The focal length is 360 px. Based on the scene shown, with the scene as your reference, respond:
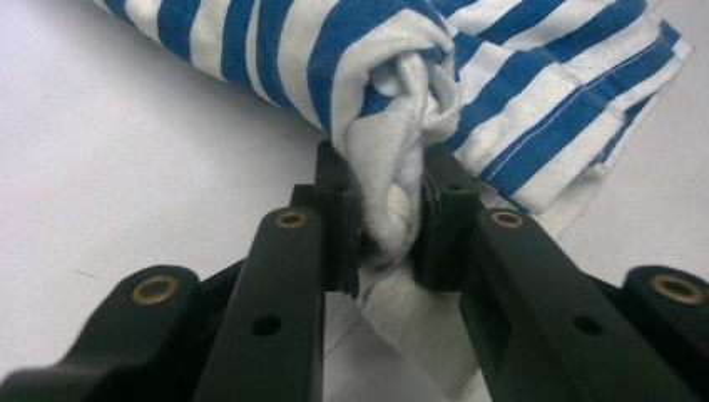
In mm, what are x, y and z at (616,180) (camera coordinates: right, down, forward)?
(94, -8, 130)

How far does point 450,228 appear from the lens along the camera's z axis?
7.5 cm

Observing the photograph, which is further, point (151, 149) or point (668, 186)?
point (668, 186)

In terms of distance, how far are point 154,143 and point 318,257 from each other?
0.246 ft

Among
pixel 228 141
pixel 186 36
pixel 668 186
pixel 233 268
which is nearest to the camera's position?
pixel 233 268

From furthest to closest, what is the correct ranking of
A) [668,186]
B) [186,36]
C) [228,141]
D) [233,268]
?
[668,186] → [228,141] → [186,36] → [233,268]

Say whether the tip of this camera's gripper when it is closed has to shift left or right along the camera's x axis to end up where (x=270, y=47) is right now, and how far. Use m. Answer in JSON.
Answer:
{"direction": "left", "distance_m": 0.024}

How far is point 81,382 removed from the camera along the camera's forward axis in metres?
0.037

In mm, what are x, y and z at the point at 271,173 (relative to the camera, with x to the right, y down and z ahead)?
(-25, -9, 111)

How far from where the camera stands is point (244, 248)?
0.105 m

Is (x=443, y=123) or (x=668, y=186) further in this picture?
(x=668, y=186)

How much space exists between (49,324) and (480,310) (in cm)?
10.6

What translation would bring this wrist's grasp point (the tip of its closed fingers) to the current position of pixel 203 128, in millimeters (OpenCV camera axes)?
(-51, -18, 3)

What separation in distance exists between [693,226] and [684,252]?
11 mm

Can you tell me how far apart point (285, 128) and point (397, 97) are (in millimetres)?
50

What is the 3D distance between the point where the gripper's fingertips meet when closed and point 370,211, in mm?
32

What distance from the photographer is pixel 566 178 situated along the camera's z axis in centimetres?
8.3

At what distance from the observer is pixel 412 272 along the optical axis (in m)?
0.083

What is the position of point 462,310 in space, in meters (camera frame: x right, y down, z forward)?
(0.023, 0.023, 0.078)

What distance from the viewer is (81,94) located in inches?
4.21

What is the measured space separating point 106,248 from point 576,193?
123 mm

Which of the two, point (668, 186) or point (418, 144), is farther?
point (668, 186)

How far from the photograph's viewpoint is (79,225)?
0.324ft

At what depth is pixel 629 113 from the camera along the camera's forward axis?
10.8 cm

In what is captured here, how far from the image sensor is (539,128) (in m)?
0.089

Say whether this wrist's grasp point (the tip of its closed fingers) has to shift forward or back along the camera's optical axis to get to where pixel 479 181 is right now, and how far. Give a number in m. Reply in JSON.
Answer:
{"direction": "back", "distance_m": 0.020}

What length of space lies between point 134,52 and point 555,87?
121mm
